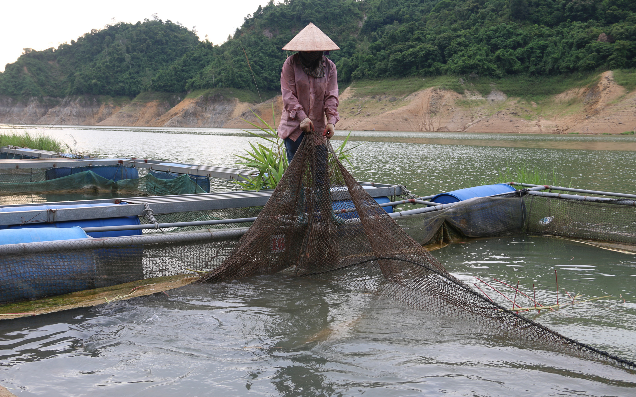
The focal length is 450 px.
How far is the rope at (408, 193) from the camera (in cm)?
673.0
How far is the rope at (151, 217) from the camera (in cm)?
479.7
